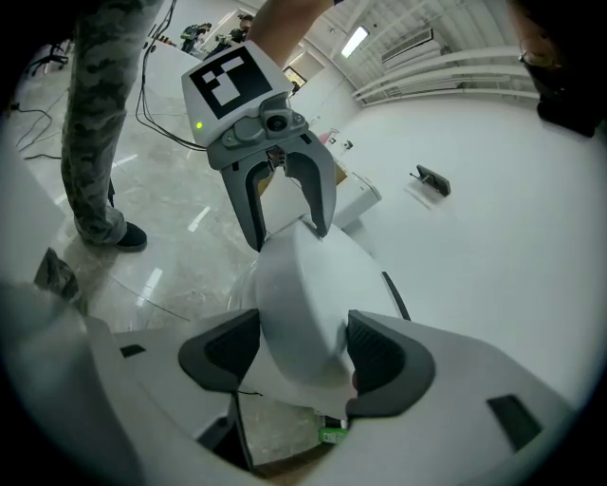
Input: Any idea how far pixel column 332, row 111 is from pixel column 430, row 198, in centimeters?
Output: 442.4 cm
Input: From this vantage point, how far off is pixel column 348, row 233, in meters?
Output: 1.094 m
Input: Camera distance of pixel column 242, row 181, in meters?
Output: 0.130 m
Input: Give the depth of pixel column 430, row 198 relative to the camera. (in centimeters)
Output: 69.6 cm
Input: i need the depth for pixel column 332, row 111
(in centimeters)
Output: 335.0 cm
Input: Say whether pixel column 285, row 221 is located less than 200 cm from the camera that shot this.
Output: yes
